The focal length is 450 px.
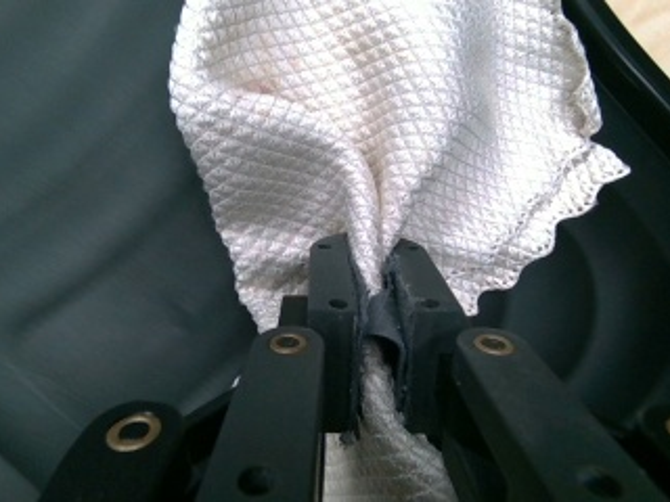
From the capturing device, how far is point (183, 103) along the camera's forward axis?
10.8 cm

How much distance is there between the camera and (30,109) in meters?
0.172

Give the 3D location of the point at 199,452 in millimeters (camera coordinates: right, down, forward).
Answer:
(-19, 29, 64)

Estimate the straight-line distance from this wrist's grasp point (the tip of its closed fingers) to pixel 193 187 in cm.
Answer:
10.5

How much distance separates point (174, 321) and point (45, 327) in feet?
0.162

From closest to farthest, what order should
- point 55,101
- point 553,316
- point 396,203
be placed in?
point 396,203 → point 55,101 → point 553,316

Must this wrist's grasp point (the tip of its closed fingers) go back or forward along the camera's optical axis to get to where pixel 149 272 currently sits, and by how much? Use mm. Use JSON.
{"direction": "forward", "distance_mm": 70}

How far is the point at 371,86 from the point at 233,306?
0.370 feet

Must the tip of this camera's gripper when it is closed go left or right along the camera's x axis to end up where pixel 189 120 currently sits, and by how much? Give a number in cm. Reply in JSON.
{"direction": "left", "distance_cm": 4.3}

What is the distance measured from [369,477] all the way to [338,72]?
0.306 feet

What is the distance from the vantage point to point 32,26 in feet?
0.563

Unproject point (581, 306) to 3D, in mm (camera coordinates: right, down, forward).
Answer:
(124, 28, 232)

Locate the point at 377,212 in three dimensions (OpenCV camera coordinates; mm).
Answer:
(10, -9, 104)

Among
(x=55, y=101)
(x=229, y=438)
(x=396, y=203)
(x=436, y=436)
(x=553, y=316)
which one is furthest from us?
(x=553, y=316)

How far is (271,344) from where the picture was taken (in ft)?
0.235

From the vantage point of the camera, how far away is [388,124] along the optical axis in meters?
0.109

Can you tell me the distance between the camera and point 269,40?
114 mm

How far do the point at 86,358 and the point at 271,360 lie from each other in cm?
14.3

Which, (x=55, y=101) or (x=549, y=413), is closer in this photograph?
(x=549, y=413)

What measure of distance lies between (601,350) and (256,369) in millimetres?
223

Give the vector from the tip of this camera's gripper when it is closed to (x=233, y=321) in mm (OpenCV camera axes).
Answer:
(-50, 23, 76)

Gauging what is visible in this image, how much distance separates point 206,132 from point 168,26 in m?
0.109

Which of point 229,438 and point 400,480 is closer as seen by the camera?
point 229,438

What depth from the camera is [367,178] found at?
0.104 metres

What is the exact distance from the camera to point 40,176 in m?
0.174

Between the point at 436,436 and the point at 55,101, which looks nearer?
the point at 436,436

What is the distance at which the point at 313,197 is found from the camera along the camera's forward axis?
0.382 ft
